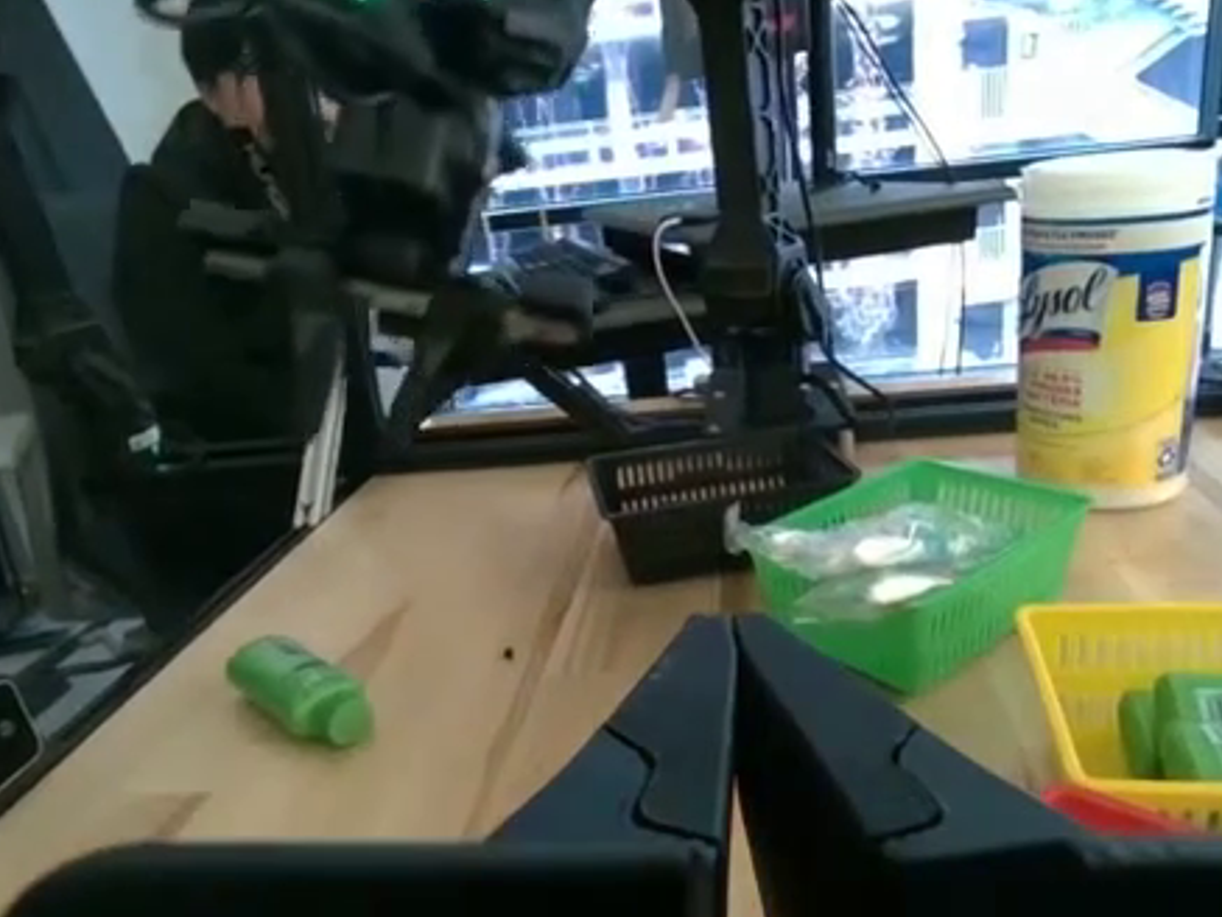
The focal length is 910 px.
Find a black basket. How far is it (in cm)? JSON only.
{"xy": [647, 473], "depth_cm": 64.5}
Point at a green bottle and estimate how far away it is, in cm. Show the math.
Location: (306, 694)
Edges: (282, 725), (322, 661)
Size in pixels = √((322 − 282)² + (725 − 661)²) = 75 px
Real size ≈ 3.5 cm
Distance from the camera = focal length × real size ÷ size in pixels = 910 × 3.5 ÷ 75 = 42.5 cm
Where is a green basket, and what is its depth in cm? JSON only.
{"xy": [907, 647], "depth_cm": 40.5}
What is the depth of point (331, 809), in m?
0.388
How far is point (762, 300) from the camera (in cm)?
70.2
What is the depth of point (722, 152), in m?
0.669
